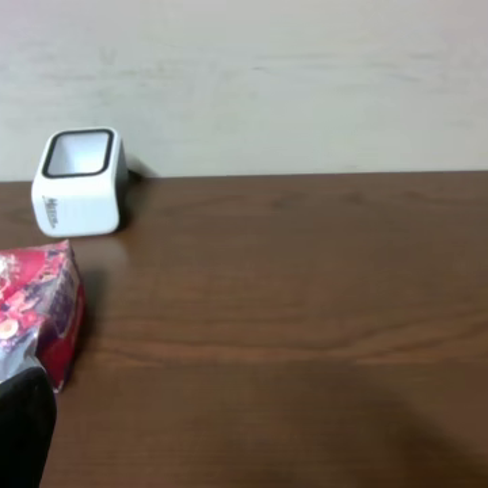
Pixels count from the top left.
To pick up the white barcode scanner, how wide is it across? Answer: 9.0 cm
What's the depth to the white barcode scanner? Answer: 46.0 cm
